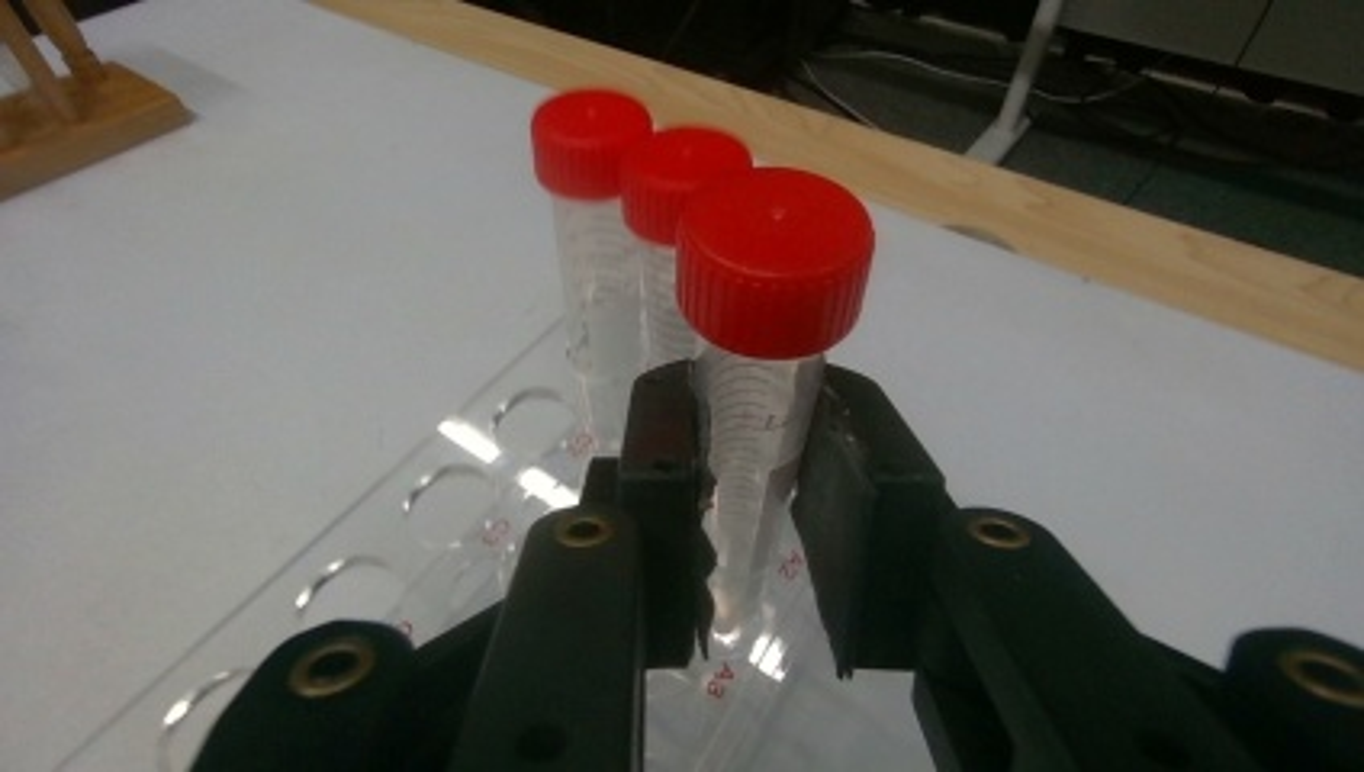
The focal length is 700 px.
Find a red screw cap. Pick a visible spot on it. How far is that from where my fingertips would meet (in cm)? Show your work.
Where the fingertips would meet: pixel (736, 426), depth ≈ 11.2 cm
Red screw cap: pixel (773, 229), depth ≈ 6.0 cm
Ahead = object depth - fingertip depth = 6.0 - 11.2 = -5.2 cm
Right of the fingertips ≈ -0.1 cm
Down from the fingertips ≈ -2.0 cm
Total distance = √(ahead² + right² + down²) = √((-5.2)² + (-0.1)² + (-2.0)²) = 5.6 cm
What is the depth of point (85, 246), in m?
0.30
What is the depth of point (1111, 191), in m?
1.40
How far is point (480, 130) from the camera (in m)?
0.36
